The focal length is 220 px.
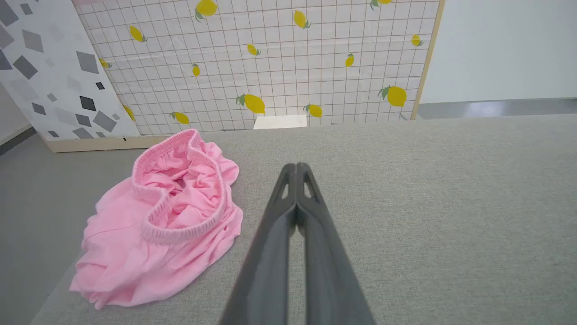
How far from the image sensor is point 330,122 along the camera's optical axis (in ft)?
3.215

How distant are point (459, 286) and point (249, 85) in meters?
0.864

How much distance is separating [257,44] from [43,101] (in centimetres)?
102.1

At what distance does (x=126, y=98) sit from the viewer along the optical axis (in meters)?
0.936

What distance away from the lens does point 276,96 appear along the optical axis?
0.918 metres

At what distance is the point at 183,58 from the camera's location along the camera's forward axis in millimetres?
831

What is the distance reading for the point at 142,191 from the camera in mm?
235

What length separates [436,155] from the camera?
13.17 inches

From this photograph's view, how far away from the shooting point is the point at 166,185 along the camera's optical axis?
0.896 feet

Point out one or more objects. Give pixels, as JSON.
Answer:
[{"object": "garment", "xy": [157, 225]}]

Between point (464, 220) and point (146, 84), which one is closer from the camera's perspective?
point (464, 220)

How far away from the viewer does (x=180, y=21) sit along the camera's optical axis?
0.757 metres

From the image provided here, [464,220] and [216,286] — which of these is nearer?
[216,286]

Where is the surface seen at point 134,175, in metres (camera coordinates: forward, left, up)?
(0.246, 0.173, -0.024)

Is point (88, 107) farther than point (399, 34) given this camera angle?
Yes

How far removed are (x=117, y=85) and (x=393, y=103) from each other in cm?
115.2

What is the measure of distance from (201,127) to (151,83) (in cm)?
26.0

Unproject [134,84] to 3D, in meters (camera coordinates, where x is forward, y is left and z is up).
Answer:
(0.897, 0.631, 0.289)
